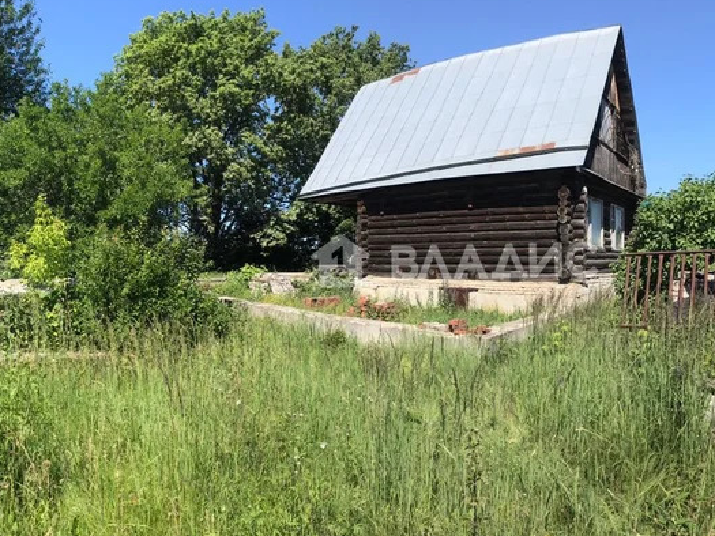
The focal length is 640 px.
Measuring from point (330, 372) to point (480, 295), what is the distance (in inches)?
368

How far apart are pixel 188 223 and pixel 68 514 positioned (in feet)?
92.0

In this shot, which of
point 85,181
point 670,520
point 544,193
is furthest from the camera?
point 85,181

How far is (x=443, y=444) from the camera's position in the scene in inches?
125

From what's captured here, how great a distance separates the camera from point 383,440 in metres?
3.36

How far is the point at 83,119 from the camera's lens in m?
21.2

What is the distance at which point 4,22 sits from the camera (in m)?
29.3

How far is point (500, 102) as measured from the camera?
15.4 meters

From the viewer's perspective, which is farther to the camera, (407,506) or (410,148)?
(410,148)

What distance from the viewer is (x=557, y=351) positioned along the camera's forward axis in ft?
17.3

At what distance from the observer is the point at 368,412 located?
3.75 m

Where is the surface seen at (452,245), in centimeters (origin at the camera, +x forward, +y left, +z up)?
(1512, -232, 54)

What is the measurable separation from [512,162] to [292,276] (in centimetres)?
857

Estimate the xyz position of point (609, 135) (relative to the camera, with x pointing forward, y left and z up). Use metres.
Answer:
(15.11, -6.26, 3.30)

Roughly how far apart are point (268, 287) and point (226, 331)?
9.94 m

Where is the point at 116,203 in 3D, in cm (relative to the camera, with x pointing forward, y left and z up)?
(2034, 701, 193)

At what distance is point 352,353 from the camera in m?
6.44

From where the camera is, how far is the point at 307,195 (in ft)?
58.8

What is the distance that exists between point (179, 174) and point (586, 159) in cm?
1532

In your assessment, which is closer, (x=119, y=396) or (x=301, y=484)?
(x=301, y=484)

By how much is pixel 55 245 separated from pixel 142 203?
9.20 metres

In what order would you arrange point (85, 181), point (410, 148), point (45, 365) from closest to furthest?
1. point (45, 365)
2. point (410, 148)
3. point (85, 181)

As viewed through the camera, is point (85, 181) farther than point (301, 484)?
Yes
